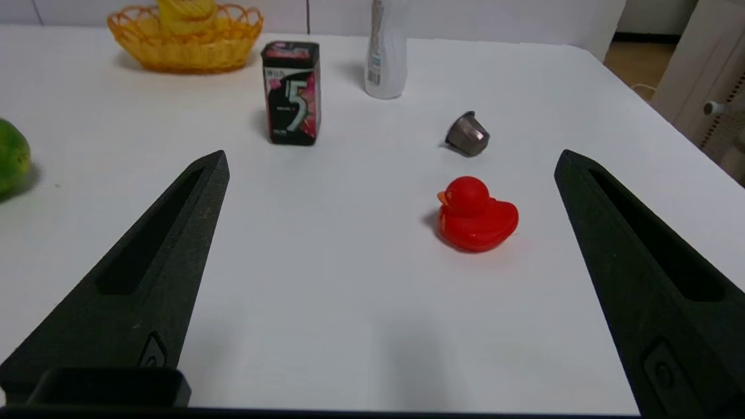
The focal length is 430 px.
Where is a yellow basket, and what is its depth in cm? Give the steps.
Pixel: (212, 51)
Opposite edges: (116, 40), (257, 38)
Size in the image = sqrt((257 - 116)^2 + (40 - 38)^2) = 141 px
Real size: about 15.7 cm
Depth = focal length * real size / size in the image = 430 * 15.7 / 141 = 47.9 cm
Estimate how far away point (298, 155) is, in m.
0.376
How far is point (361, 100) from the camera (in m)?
0.465
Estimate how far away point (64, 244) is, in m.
0.284
